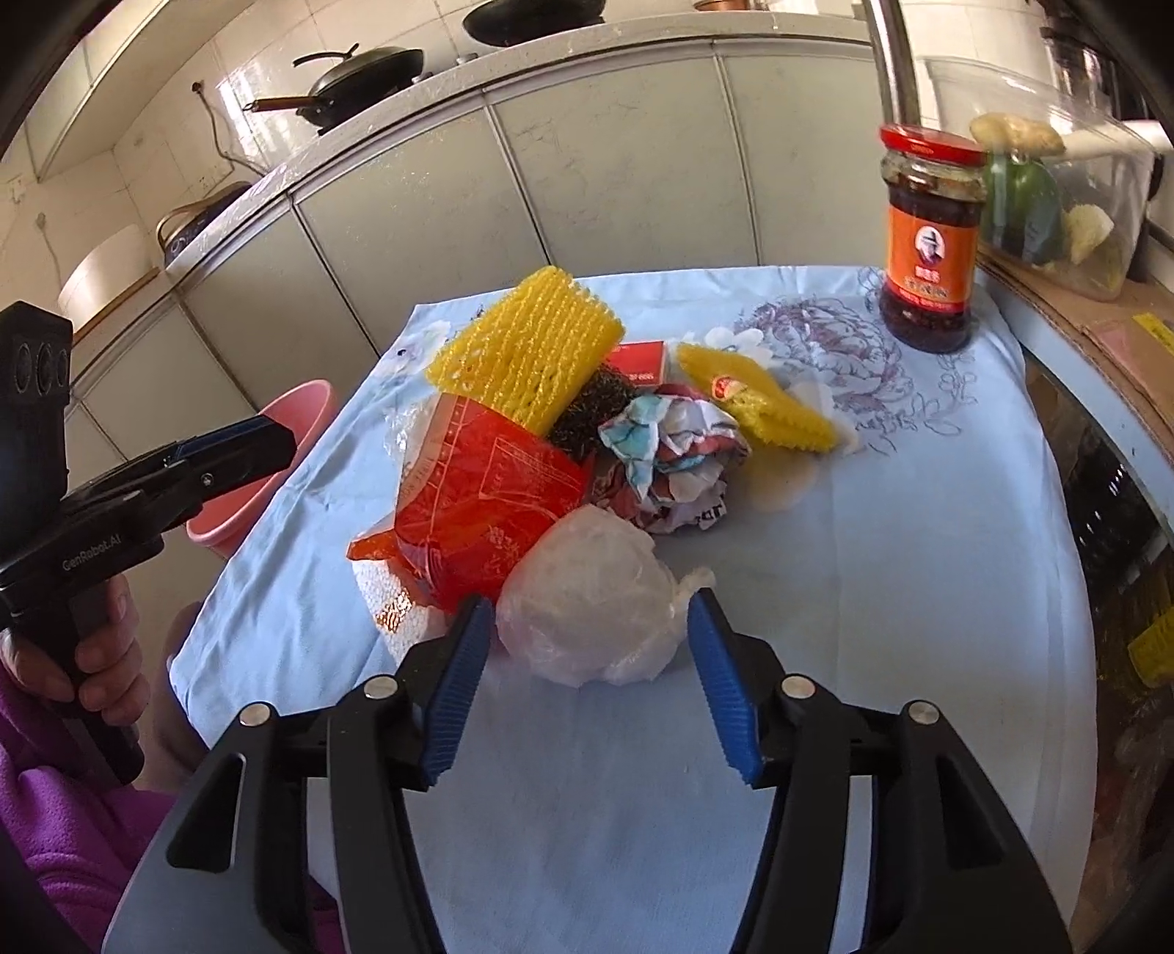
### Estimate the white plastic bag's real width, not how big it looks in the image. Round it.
6 centimetres

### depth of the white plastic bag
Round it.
13 centimetres

